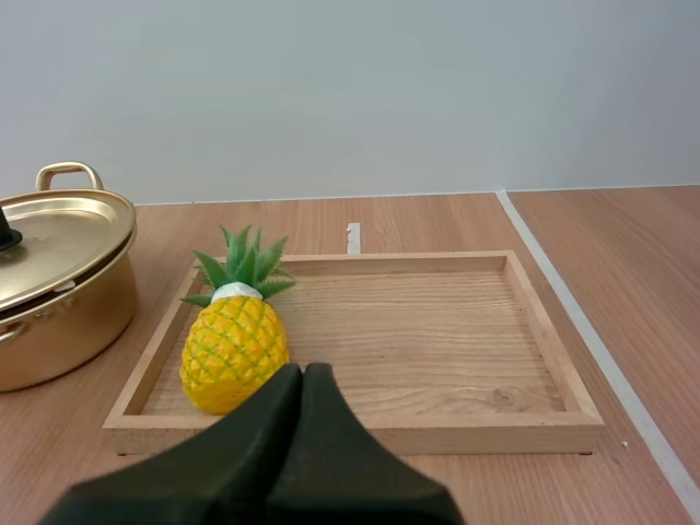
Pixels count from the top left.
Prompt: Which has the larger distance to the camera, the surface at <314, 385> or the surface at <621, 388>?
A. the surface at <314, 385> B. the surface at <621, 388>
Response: B

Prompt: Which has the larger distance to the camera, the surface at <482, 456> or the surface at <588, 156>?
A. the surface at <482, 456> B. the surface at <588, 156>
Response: B

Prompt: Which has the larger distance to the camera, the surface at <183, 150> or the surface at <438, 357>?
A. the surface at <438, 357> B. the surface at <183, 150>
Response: B

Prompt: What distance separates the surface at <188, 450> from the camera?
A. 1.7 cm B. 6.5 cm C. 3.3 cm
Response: B

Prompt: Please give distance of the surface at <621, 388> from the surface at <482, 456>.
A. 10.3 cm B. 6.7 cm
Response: A

